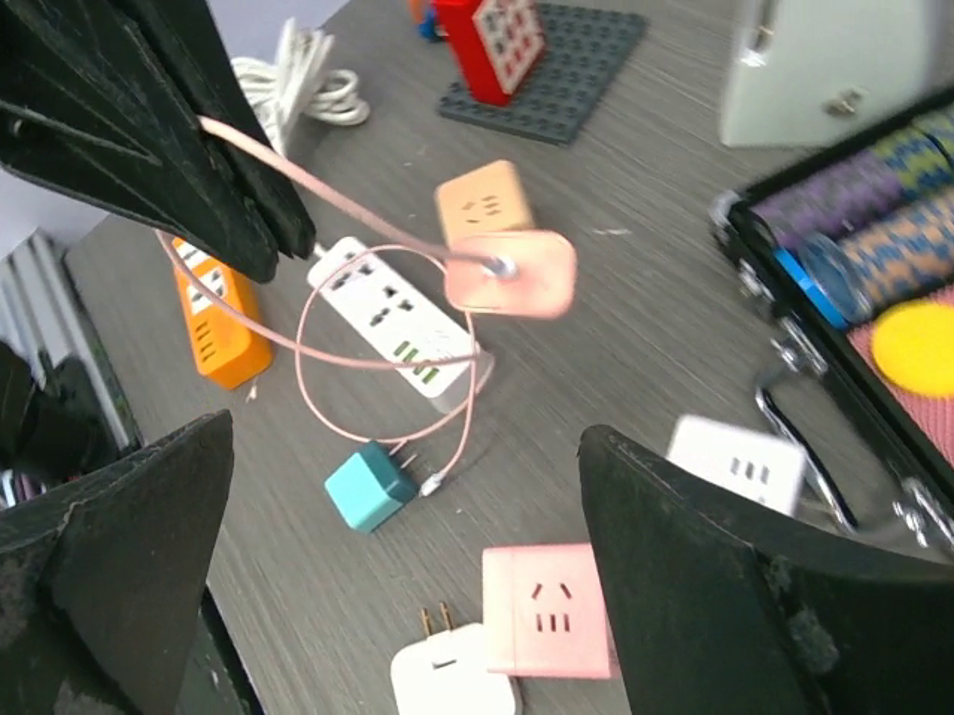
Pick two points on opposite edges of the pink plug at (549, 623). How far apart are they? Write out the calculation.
Actual size ≈ 5.8 cm
Edge pixels: (547, 545), (552, 676)
Size in pixels = sqrt((552 - 547)^2 + (676 - 545)^2) = 131 px
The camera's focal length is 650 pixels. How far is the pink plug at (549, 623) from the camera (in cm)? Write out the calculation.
Distance = focal length * actual size / size in pixels = 650 * 5.8 / 131 = 28.8 cm
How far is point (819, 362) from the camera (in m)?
0.32
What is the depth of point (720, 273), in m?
0.40
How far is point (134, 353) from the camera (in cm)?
58.0
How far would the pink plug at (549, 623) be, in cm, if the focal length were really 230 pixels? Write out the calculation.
Distance = focal length * actual size / size in pixels = 230 * 5.8 / 131 = 10.2 cm
